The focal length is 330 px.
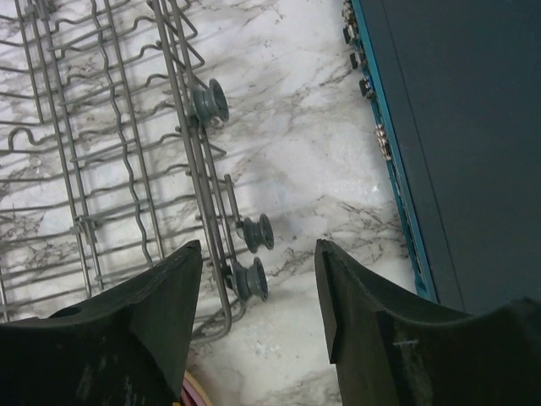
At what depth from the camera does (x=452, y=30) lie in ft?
0.790

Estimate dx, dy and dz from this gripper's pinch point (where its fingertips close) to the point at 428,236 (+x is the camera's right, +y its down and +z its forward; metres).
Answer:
(0.120, 0.003, 0.091)

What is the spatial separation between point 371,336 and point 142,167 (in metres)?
0.294

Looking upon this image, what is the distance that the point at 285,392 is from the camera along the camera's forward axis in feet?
0.974

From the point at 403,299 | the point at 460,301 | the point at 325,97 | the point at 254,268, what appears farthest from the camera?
the point at 325,97

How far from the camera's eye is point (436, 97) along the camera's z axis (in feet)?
0.793

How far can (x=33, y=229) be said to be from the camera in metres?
0.340

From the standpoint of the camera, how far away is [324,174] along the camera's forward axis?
0.970 ft

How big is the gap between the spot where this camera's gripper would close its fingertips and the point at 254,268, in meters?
0.059

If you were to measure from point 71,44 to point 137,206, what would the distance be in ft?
0.609

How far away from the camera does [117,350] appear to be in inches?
2.78

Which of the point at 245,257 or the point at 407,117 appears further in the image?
the point at 245,257

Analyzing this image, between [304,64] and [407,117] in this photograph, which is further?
[304,64]

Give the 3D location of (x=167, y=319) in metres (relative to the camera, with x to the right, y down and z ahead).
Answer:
(-0.033, 0.035, 0.102)

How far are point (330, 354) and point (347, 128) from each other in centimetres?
21.1

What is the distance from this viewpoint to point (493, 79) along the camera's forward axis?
0.774 ft

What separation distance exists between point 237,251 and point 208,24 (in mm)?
219

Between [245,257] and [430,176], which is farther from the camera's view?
[245,257]

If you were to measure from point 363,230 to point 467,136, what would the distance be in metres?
0.108

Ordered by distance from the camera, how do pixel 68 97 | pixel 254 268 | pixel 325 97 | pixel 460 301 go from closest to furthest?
1. pixel 254 268
2. pixel 460 301
3. pixel 325 97
4. pixel 68 97

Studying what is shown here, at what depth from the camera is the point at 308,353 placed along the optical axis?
294mm

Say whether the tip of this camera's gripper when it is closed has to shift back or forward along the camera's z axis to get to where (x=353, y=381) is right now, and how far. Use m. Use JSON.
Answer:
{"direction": "back", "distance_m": 0.058}

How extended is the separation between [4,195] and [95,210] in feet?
0.359

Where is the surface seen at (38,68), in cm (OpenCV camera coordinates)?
(-24.5, -14.3, 34.1)

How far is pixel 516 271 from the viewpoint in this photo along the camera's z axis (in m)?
0.231

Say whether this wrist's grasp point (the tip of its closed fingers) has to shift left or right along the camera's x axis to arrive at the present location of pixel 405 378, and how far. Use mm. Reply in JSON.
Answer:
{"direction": "right", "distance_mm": 30}

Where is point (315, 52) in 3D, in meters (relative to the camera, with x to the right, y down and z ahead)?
(0.039, -0.139, 0.299)
